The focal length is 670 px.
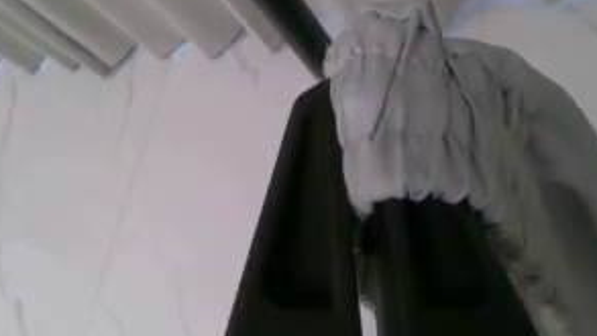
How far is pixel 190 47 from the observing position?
170.8 cm

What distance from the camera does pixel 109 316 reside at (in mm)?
1481

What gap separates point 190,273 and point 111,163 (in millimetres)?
410

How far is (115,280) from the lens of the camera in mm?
1518

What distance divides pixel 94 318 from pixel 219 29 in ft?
2.38

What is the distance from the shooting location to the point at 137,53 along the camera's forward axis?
1.79 meters

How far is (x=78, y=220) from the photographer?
1638mm

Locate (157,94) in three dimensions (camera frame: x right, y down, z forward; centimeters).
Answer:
(-35.8, -19.1, 169.4)

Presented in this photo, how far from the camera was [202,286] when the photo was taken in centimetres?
140.5

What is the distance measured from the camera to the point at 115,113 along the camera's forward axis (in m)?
1.73

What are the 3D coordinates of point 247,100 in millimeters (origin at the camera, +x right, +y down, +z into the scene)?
(-116, -160, 1554)

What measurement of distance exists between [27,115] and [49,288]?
0.56 metres

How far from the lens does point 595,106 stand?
1.17 meters

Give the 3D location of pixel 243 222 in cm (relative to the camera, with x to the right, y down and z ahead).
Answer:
(-11.3, 11.4, 141.2)

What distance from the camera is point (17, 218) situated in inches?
68.54
